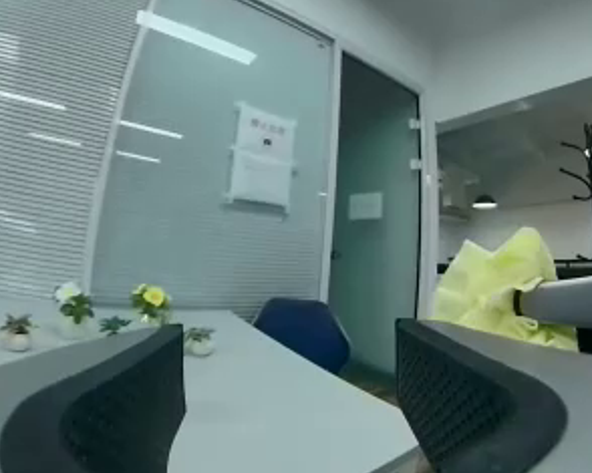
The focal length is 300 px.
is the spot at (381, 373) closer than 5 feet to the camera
no
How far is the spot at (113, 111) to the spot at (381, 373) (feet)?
About 8.4 feet, straight-line.
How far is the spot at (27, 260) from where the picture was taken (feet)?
It's about 3.0 feet away.
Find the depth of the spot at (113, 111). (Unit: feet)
The camera is 3.5 feet from the spot at (113, 111).
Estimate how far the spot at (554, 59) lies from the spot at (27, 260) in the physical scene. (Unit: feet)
10.6 feet
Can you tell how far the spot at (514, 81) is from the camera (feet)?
The camera is 5.9 feet from the spot at (514, 81).
